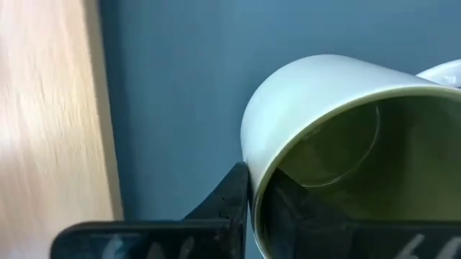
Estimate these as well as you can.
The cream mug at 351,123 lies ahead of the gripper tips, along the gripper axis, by 1.5 in.
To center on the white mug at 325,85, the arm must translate right.
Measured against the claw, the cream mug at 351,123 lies right.
